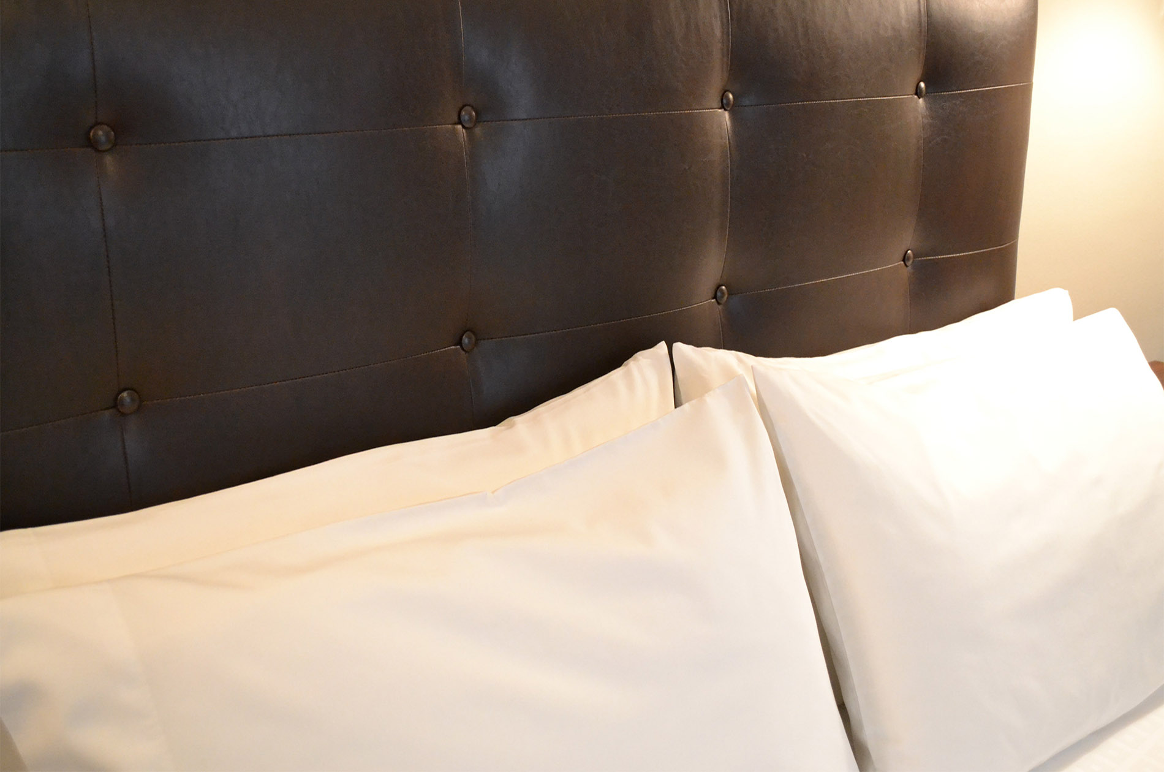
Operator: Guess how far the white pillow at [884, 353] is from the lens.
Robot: roughly 126.0 centimeters
